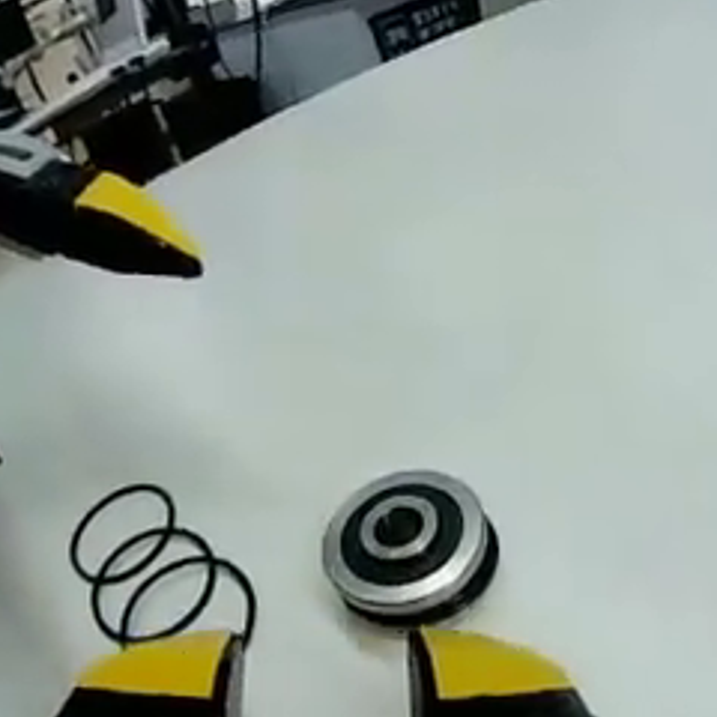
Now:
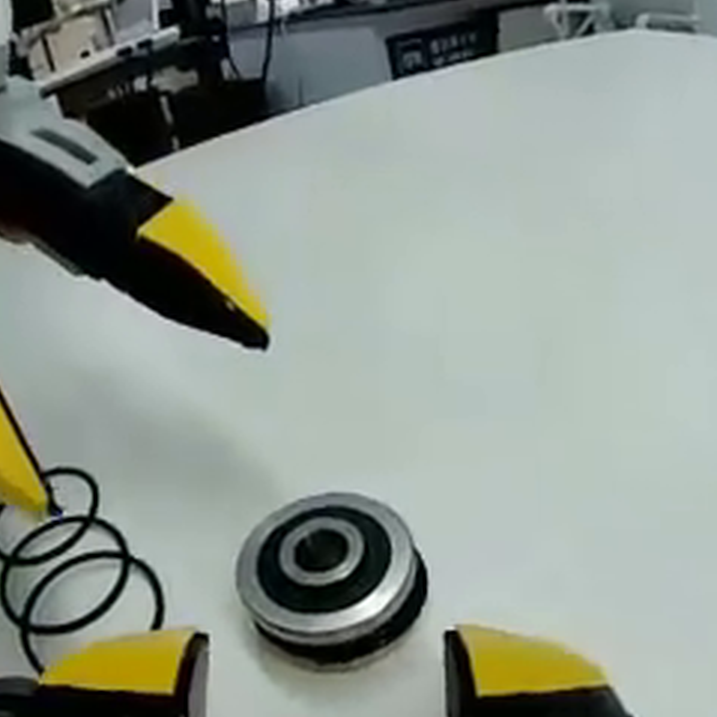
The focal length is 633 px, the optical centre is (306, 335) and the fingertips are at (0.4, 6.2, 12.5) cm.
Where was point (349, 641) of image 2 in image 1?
[432, 607]
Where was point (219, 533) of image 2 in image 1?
[295, 524]
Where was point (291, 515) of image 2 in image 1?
[367, 496]
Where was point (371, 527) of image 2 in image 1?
[443, 500]
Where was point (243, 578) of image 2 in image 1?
[329, 559]
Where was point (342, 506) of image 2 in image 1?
[414, 483]
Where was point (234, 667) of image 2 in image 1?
[325, 644]
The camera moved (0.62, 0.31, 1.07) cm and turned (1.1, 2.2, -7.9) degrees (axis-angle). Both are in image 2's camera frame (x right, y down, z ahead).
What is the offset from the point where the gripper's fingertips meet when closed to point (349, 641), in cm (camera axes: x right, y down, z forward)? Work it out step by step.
Match in image 1: (432, 607)
Lens distortion: too large to triangulate
Depth ≈ 12.4 cm
Right of the camera ≈ 0.9 cm
Down from the camera ≈ 6.6 cm
From the fingertips = (right, down, depth) - fingertips = (0.9, 6.6, 12.4) - (0.4, 6.2, 12.5) = (0.5, 0.4, -0.1) cm
Between the fingers? yes
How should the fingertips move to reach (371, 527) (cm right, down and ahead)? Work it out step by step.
Match in image 1: (443, 500)
Lens distortion: too large to triangulate
Depth ≈ 13.9 cm
Right of the camera ≈ 1.5 cm
Down from the camera ≈ 4.4 cm
From the fingertips = (right, down, depth) - fingertips = (1.5, 4.4, 13.9) - (0.4, 6.2, 12.5) = (1.1, -1.8, 1.4) cm
Between the fingers? no
